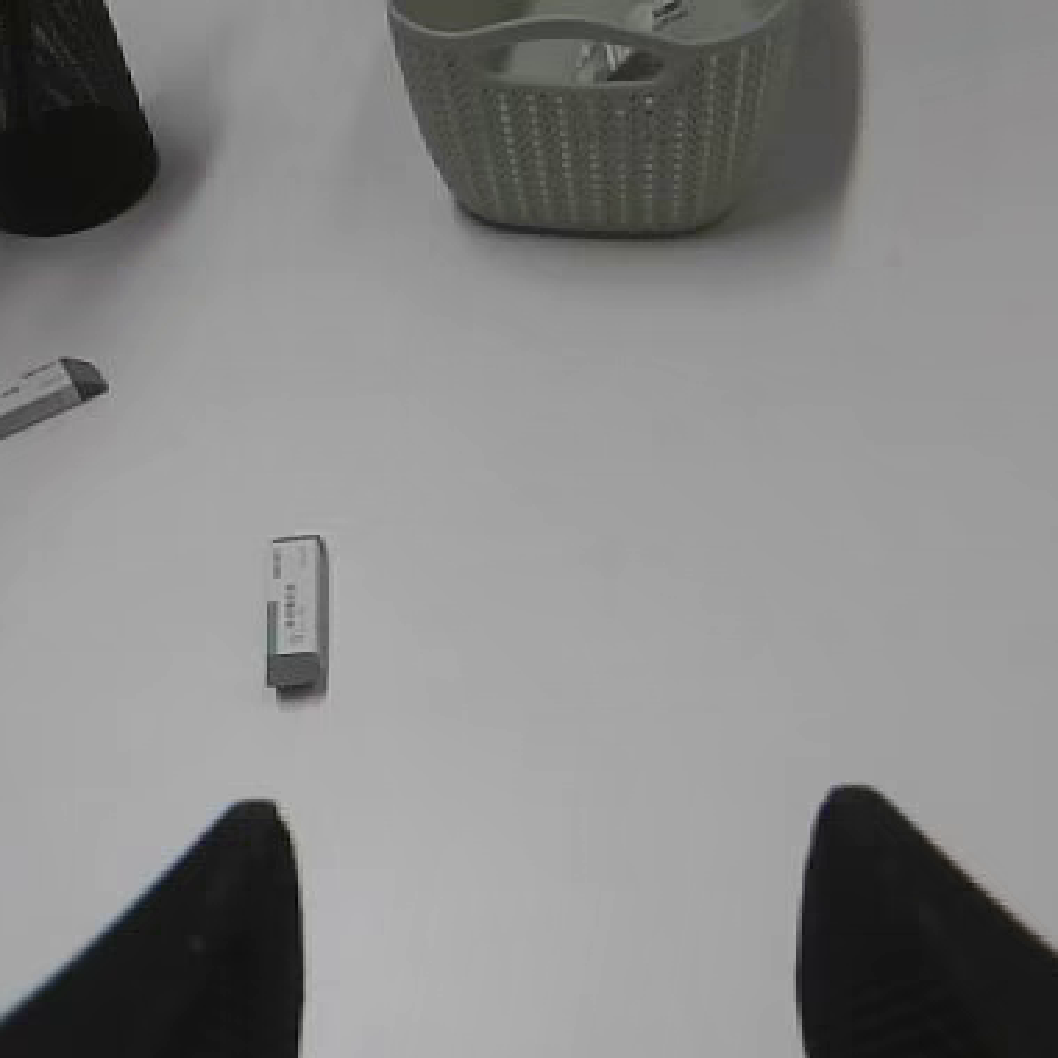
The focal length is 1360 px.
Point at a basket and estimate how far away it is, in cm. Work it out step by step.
Location: (647, 151)
Endpoints: (419, 116), (775, 116)
Apparent size = 775 - 419 = 356 px
Physical size ≈ 12.9 cm
Depth = focal length · physical size / apparent size = 1360 · 12.9 / 356 = 49.3 cm
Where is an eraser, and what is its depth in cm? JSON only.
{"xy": [51, 388], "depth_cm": 48.3}
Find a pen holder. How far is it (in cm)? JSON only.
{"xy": [26, 84], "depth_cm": 51.1}
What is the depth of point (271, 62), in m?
0.613
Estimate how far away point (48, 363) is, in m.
0.490
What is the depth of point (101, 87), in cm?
53.2
